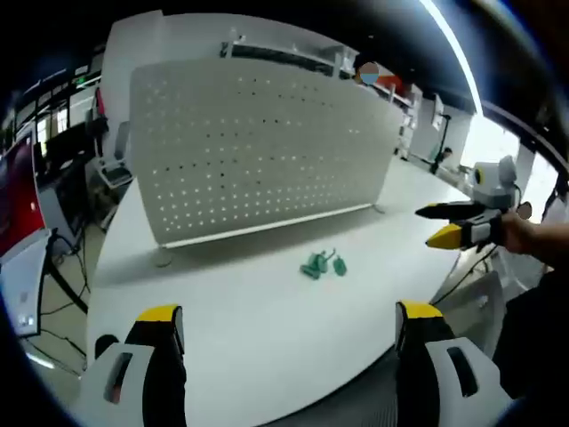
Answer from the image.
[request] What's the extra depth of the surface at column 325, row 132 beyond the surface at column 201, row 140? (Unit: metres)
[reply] Around 0.108 m.
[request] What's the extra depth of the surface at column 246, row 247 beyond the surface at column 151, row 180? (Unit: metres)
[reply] Around 0.135 m.
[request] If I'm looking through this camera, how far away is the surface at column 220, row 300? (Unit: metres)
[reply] Around 0.289 m.
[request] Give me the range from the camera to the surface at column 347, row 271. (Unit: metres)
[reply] Around 0.380 m.
